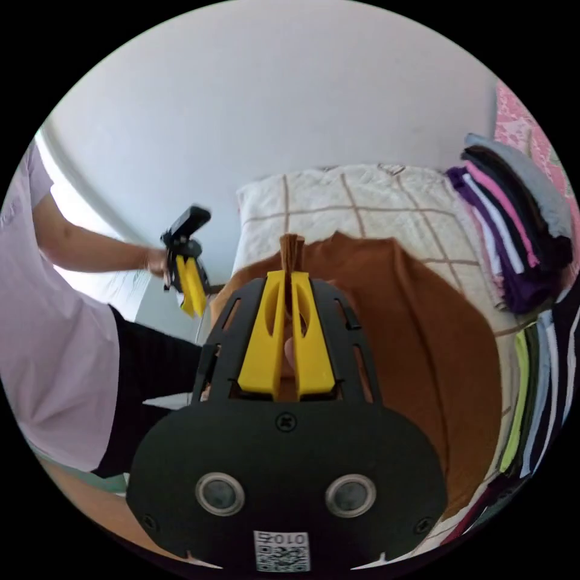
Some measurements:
Input: What's the z-distance of point 142,281 from the camera? I need it in cm.
Output: 102 cm
Input: Of the two, point 394,230 and point 224,264, which one is farther back?
Output: point 224,264
Input: How far are point 385,347 and point 215,263 from each other? I need it in cm.
Output: 121 cm
Input: Does point 315,361 appear deeper in the image than point 385,347? True or false?
Output: false
Input: What's the range from the camera to point 221,340? I need it in cm.
Output: 7 cm
Input: Could you estimate how far point 215,263 is from the camera? I need it in cm.
Output: 118 cm
